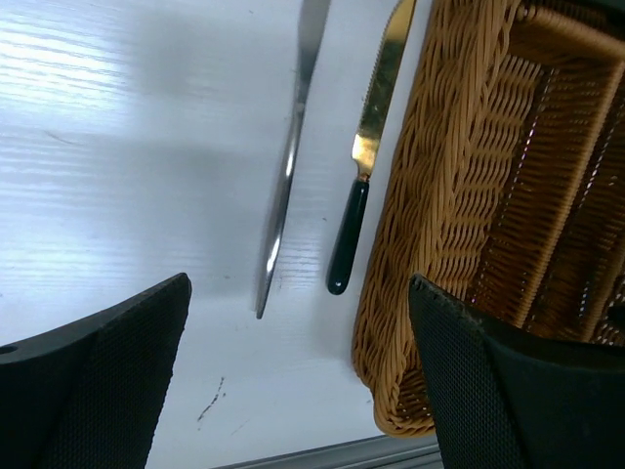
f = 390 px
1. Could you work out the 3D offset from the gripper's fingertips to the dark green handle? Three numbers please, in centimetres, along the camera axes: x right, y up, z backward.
(2.4, -0.8, -11.6)
